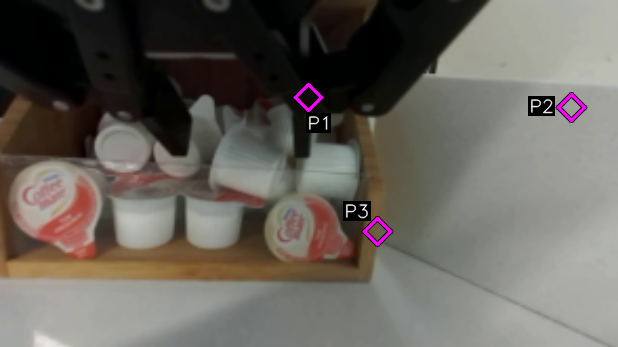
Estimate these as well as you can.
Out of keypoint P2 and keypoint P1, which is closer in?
Keypoint P1.
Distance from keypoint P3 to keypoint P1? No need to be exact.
0.08 meters.
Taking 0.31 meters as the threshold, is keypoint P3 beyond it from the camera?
Nope.
